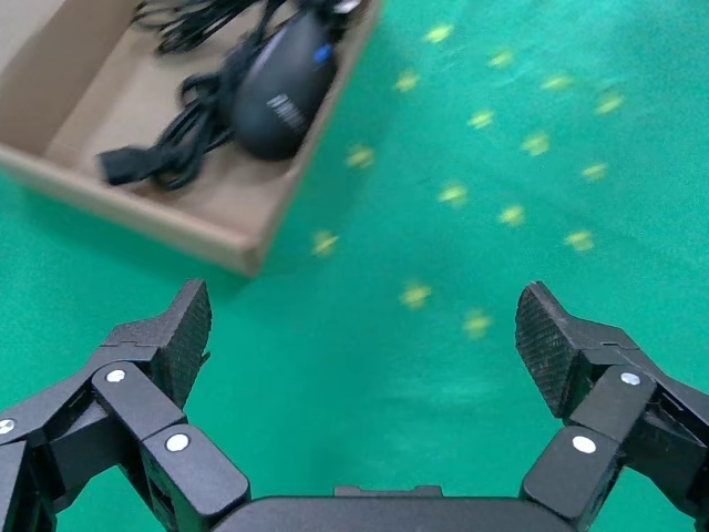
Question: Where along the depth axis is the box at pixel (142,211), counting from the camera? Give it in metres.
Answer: ~0.271 metres

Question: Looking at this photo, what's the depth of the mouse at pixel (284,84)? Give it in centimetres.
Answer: ~28.8 centimetres

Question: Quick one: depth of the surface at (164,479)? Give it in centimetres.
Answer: ~7.9 centimetres

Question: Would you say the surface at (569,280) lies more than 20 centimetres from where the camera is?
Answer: yes

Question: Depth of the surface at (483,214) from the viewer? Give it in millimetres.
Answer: ~341 millimetres

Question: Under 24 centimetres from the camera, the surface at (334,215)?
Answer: no

